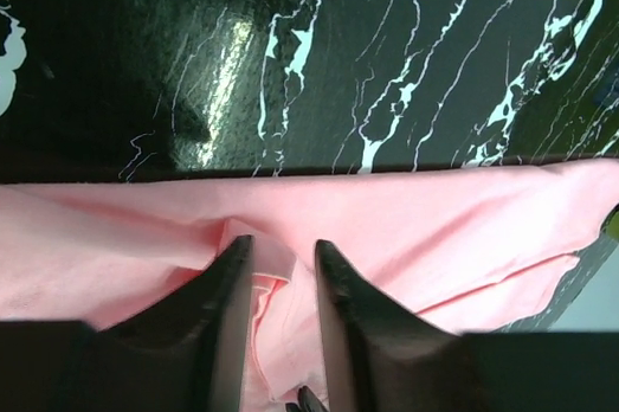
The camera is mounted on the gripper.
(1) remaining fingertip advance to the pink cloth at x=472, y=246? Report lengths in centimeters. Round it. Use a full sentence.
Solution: Along the tool axis, the pink cloth at x=472, y=246 sits beyond the tool tip by 10 cm.
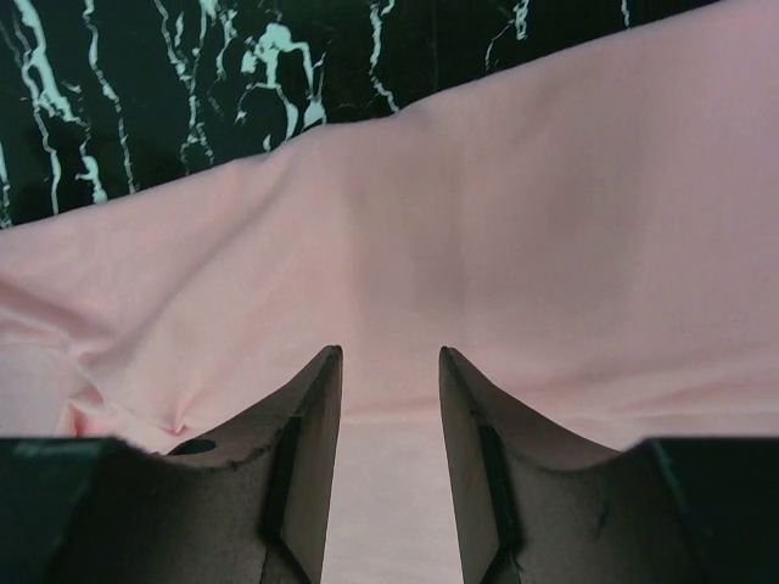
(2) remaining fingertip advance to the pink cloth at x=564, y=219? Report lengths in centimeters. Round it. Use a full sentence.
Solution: Along the tool axis, the pink cloth at x=564, y=219 sits beyond the tool tip by 4 cm.
